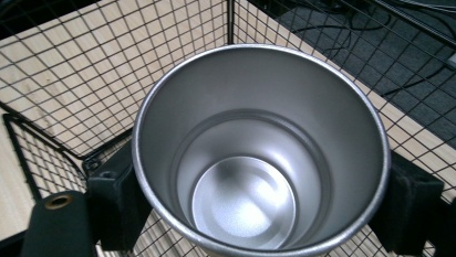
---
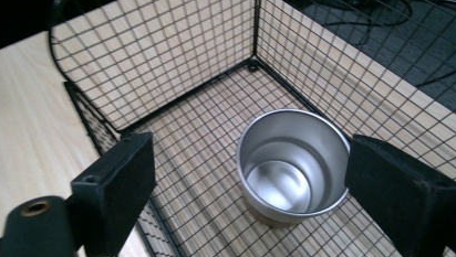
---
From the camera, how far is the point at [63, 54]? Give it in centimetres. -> 35.4cm
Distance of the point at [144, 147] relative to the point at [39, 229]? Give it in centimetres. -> 3.8cm
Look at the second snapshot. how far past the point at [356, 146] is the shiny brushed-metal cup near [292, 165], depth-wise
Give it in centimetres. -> 14.5cm
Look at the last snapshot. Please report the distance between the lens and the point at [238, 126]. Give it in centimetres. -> 28.0cm
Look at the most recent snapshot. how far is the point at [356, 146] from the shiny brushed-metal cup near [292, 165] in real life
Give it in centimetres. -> 14.9cm
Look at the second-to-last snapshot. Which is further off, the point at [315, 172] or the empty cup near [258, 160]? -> the empty cup near [258, 160]
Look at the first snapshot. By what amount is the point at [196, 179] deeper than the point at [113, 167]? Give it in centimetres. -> 4.9cm
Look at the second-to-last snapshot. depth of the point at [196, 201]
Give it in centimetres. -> 10.9cm
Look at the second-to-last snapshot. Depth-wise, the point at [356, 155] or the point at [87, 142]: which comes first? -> the point at [356, 155]
